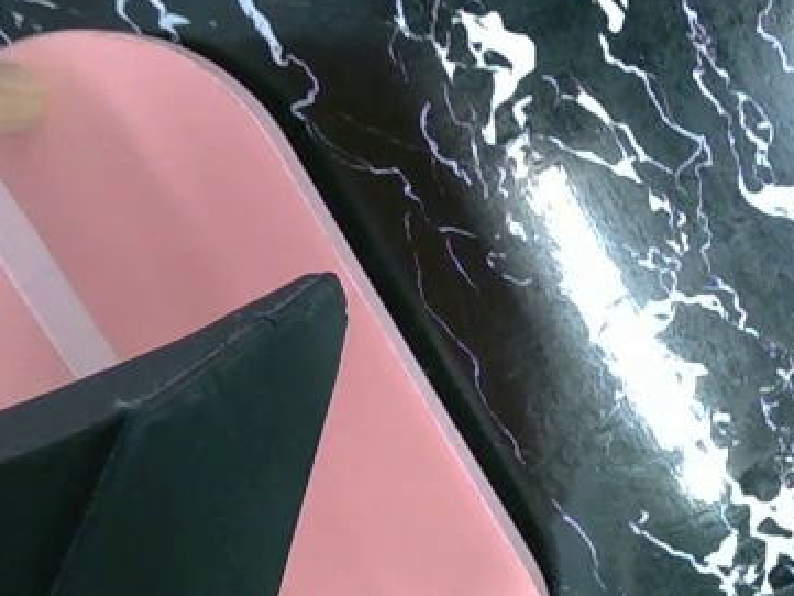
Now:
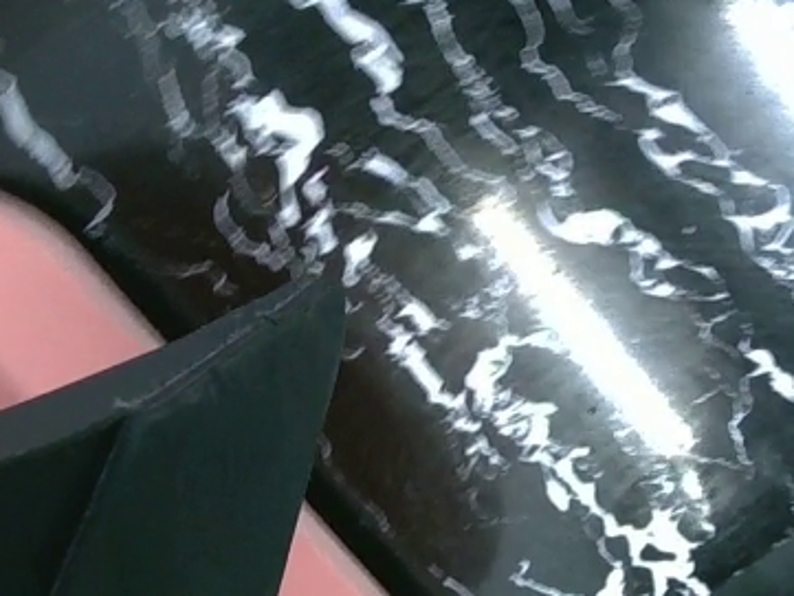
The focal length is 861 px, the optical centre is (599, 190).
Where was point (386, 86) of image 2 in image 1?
[611, 26]
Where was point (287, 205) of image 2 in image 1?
[490, 124]
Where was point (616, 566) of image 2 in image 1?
[733, 533]
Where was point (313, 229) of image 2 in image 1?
[510, 152]
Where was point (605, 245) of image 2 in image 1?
[793, 221]
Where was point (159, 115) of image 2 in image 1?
[387, 10]
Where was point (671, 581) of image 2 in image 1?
[783, 557]
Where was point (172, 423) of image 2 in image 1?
on the gripper
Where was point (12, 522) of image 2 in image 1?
on the gripper
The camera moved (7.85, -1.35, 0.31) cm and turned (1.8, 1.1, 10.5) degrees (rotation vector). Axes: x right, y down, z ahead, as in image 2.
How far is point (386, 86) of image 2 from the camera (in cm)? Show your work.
Same point in image 1: (611, 26)
Lens distortion: small
Without the rotation = (611, 26) rotated by (-1.8, -1.1, -10.5) degrees = (567, 56)
Parallax in x = 567 - 386 = 181 px
Pixels from centre = 567 - 599 = -32 px
Depth = (focal length * move right - pixels from centre * move ahead) / parallax = (861 * 7.85 - (-32) * 0.31) / 181 = (6758.85 - (-9.92)) / 181 = 6768.77 / 181 = 37.4 cm
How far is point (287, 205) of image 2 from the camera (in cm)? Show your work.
Same point in image 1: (490, 124)
Lens distortion: small
Without the rotation = (490, 124) rotated by (-1.8, -1.1, -10.5) degrees = (466, 173)
Parallax in x = 466 - 287 = 179 px
Pixels from centre = 466 - 599 = -133 px
Depth = (focal length * move right - pixels from centre * move ahead) / parallax = (861 * 7.85 - (-133) * 0.31) / 179 = (6758.85 - (-41.23)) / 179 = 6800.08 / 179 = 38.0 cm
